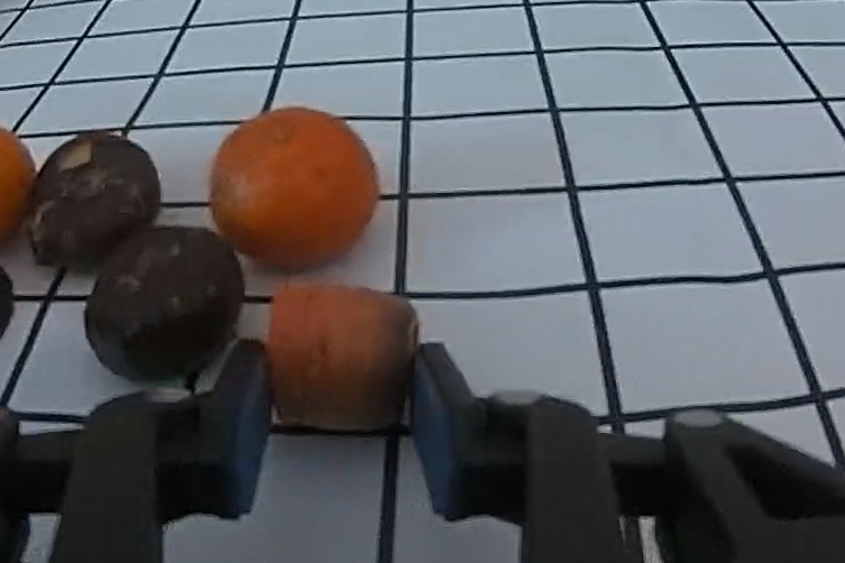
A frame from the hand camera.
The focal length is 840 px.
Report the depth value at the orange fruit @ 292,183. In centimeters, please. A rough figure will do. 20 cm
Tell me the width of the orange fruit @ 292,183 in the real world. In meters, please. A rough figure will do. 0.04 m
